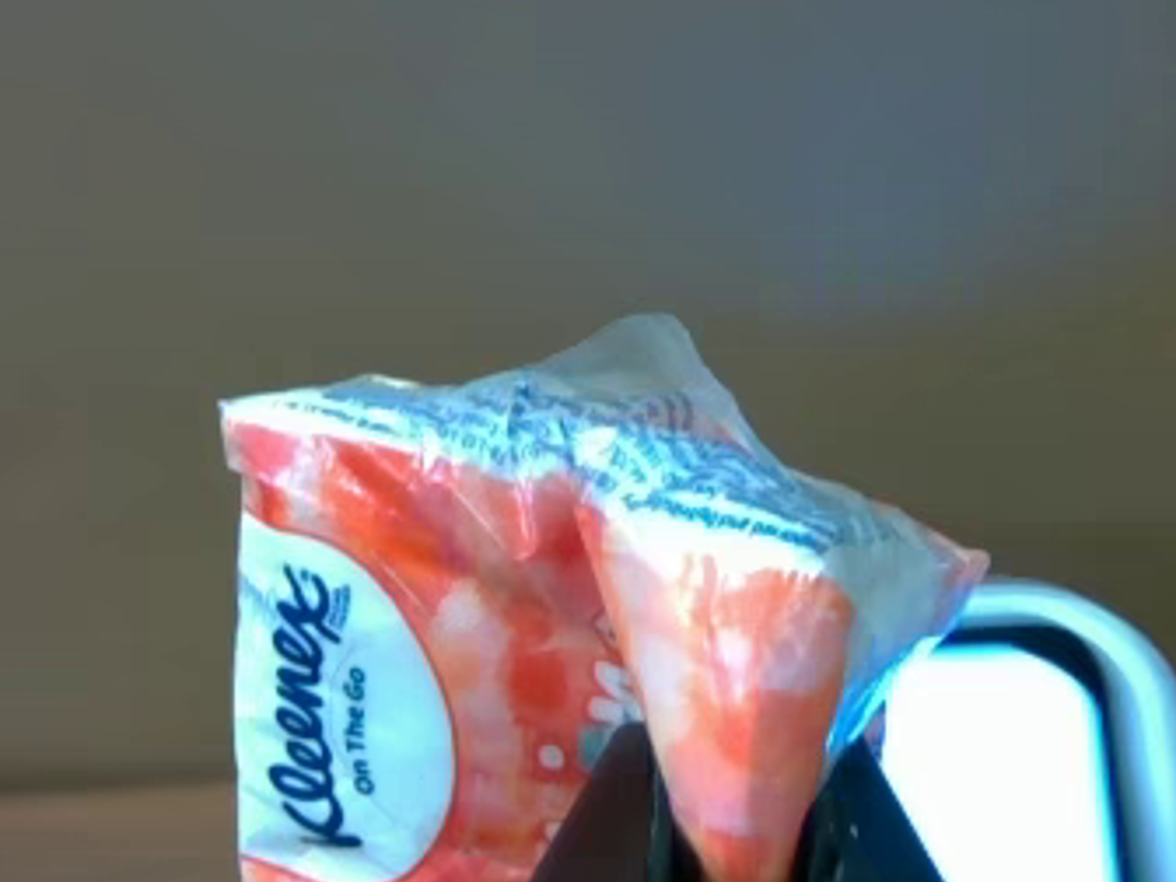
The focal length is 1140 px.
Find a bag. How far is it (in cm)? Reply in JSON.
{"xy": [544, 565], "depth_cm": 9.6}
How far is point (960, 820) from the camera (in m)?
0.17
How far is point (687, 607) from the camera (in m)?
0.08
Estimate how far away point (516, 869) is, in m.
0.10
